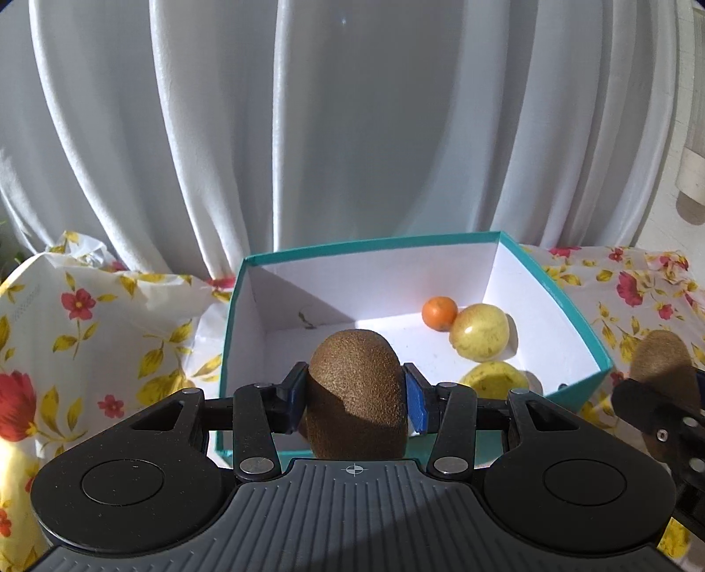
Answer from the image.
### the depth at the brown kiwi at (356,392)?
A: 11.7 cm
B: 7.5 cm
C: 4.7 cm
A

### the depth at the white floral bag at (88,317)?
A: 56.7 cm
B: 28.4 cm
B

### the depth at the teal box at (569,304)?
A: 24.7 cm
B: 67.6 cm
C: 40.9 cm
A

### the depth at the white curtain at (353,132)?
A: 17.3 cm
B: 36.3 cm
C: 76.1 cm
B

### the depth at the surface at (218,89)?
A: 73.4 cm
B: 28.6 cm
C: 45.8 cm
D: 117.5 cm
B

